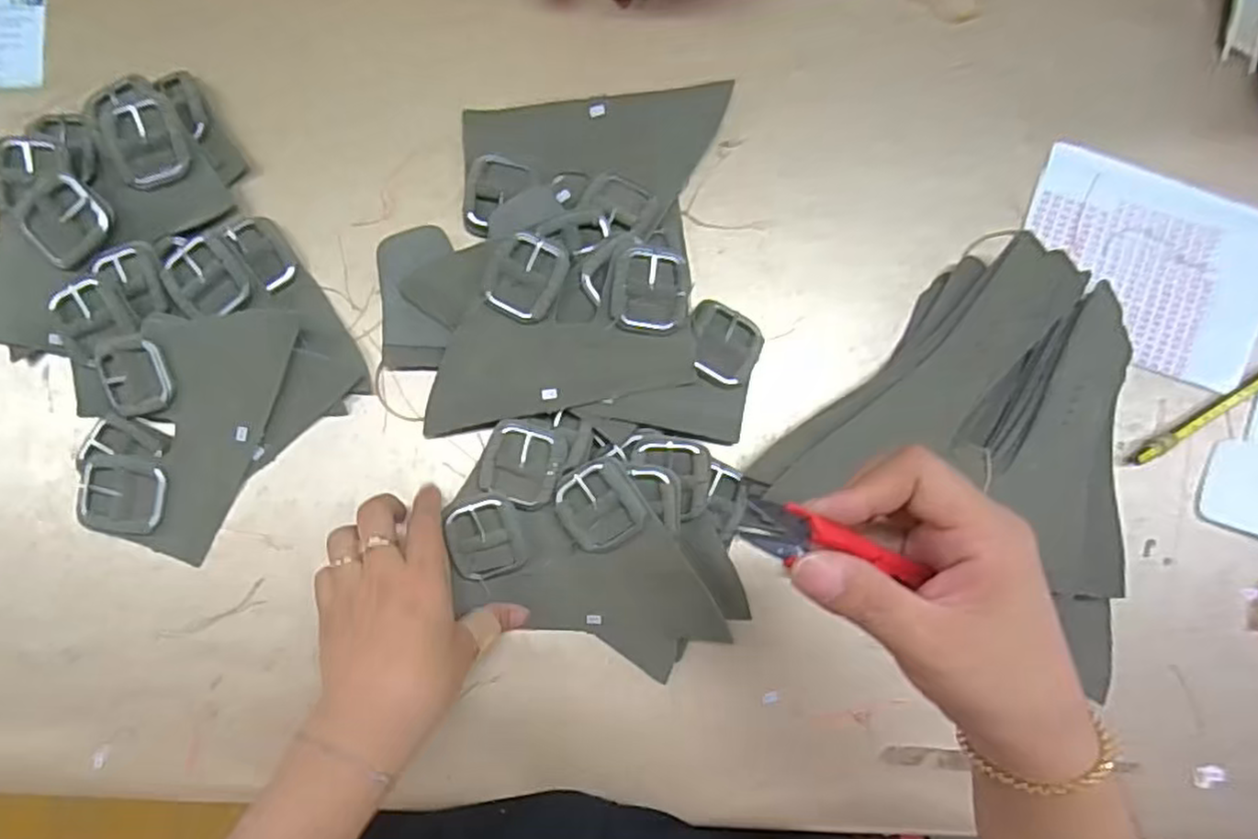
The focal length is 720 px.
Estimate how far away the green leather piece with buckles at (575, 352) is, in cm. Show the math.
Opposite edges: (427, 400), (693, 341)
True size ≈ 15.9 cm
Apparent size = √((693 − 427)² + (400 − 341)²) = 272 px
Depth = focal length × true size ÷ apparent size = 720 × 15.9 ÷ 272 = 42.1 cm
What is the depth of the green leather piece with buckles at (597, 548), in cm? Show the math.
Opposite edges: (445, 537), (733, 537)
True size ≈ 16.6 cm
Apparent size = 733 − 445 = 288 px
Depth = focal length × true size ÷ apparent size = 720 × 16.6 ÷ 288 = 41.5 cm
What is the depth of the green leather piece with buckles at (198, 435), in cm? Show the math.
Opposite edges: (253, 309), (166, 556)
True size ≈ 15.5 cm
Apparent size = √((253 − 166)² + (556 − 309)²) = 262 px
Depth = focal length × true size ÷ apparent size = 720 × 15.5 ÷ 262 = 42.6 cm
